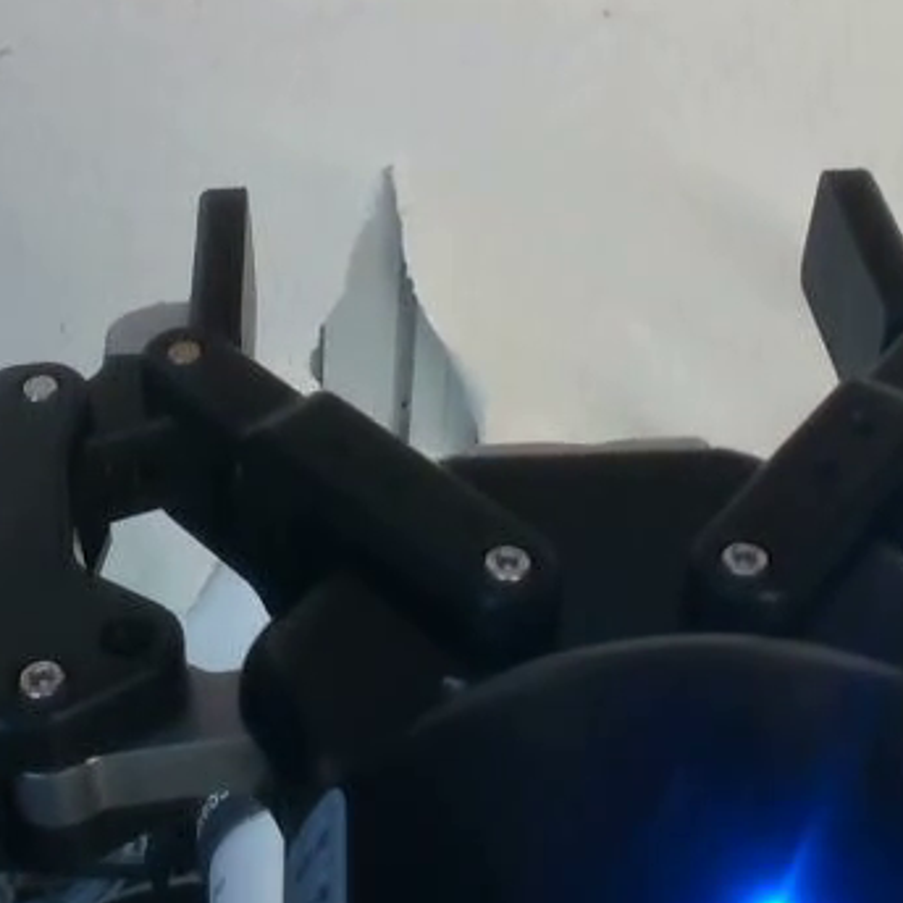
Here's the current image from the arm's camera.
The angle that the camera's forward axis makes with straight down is 45 deg.
